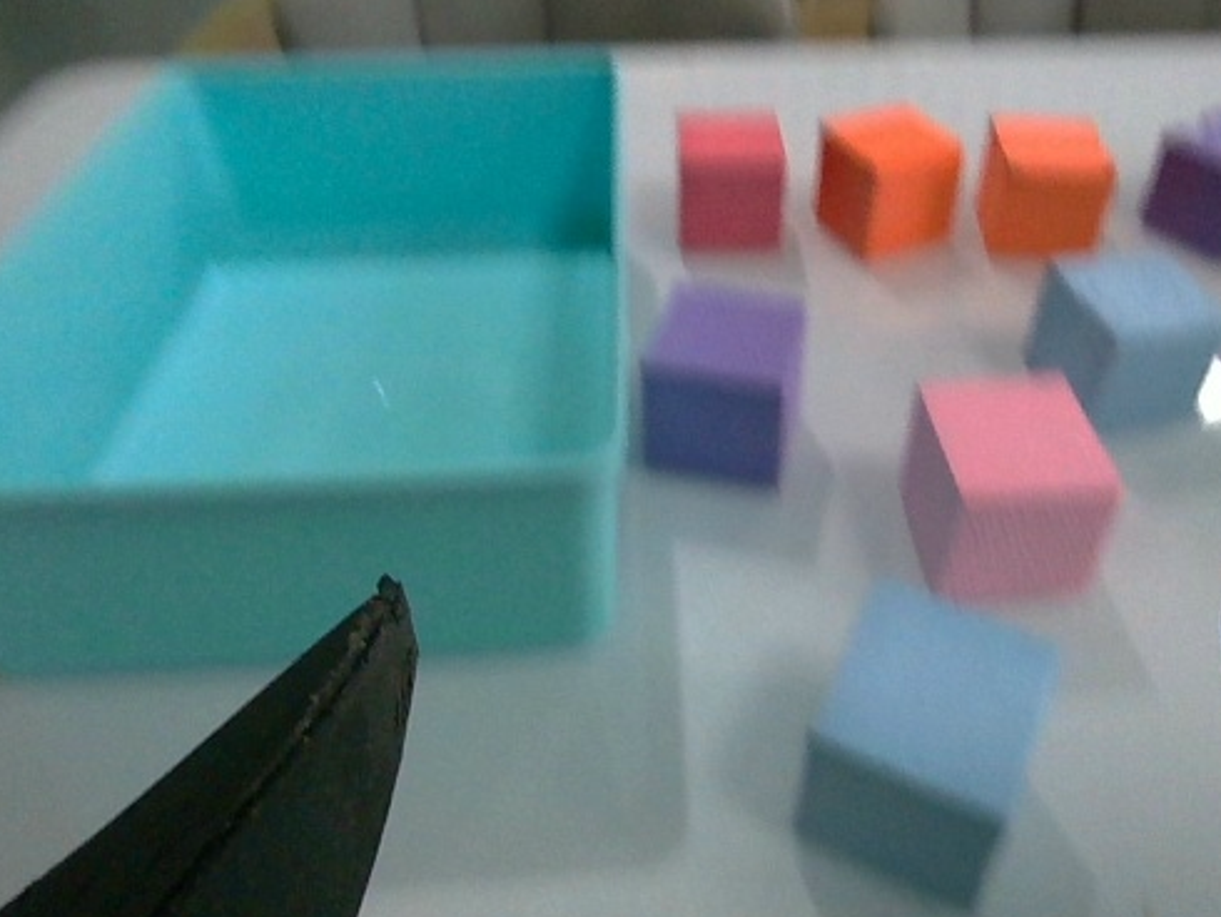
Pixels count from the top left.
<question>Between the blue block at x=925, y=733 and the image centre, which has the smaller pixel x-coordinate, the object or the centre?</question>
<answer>the centre</answer>
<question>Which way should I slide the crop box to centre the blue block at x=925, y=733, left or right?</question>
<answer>right</answer>
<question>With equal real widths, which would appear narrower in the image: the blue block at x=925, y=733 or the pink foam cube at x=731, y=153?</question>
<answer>the pink foam cube</answer>
